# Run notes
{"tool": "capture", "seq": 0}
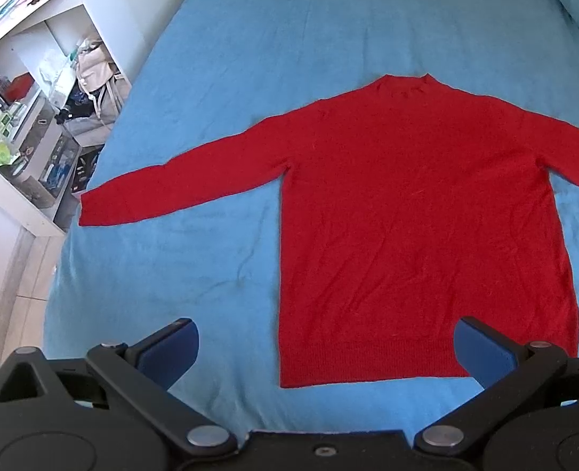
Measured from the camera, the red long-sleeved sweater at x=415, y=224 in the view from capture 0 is 571mm away.
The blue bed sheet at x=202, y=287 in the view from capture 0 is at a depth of 590mm.
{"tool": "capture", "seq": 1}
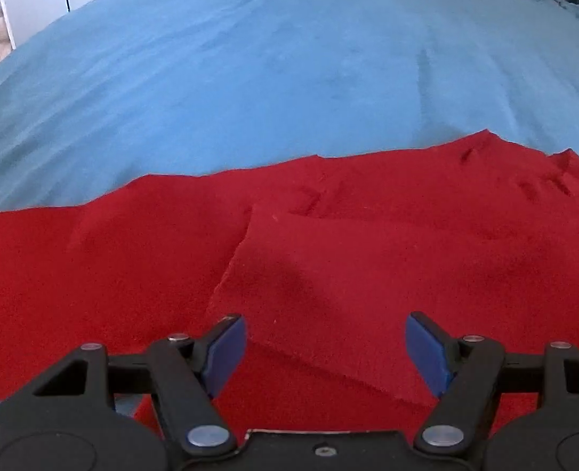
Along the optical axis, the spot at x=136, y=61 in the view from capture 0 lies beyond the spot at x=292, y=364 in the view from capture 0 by 615mm.
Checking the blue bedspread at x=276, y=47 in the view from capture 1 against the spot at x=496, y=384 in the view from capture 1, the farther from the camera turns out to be the blue bedspread at x=276, y=47 in the view from capture 1.
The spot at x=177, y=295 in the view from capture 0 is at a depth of 590mm.
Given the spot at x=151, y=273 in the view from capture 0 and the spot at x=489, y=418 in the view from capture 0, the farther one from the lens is the spot at x=151, y=273 in the view from capture 0.
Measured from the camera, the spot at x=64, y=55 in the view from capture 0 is 1134mm away.
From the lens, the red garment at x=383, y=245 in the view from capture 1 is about 219mm away.
